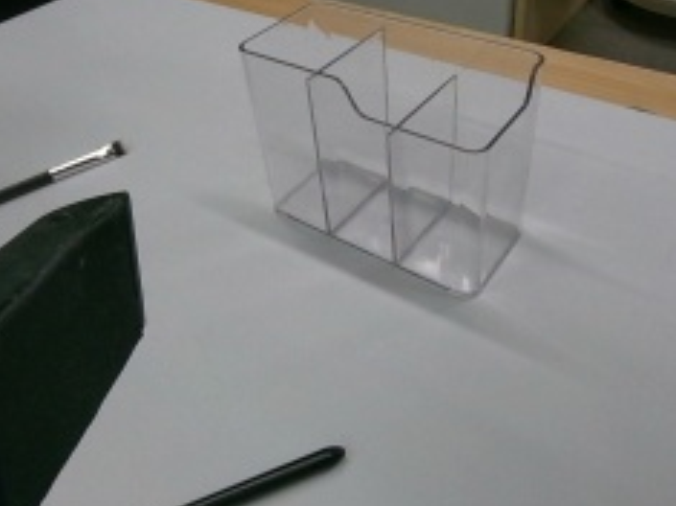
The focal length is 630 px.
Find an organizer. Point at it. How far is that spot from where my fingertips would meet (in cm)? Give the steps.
Where the fingertips would meet: at (416, 214), depth ≈ 11.2 cm
Organizer: at (395, 99), depth ≈ 32.0 cm
Forward = object depth - fingertip depth = 32.0 - 11.2 = 20.8 cm
Right of the fingertips ≈ 0.6 cm
Down from the fingertips ≈ -4.7 cm
Distance = √(forward² + right² + down²) = √(20.8² + 0.6² + (-4.7)²) = 21.3 cm
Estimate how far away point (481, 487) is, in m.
0.222
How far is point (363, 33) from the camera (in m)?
0.315
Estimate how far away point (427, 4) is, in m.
1.662
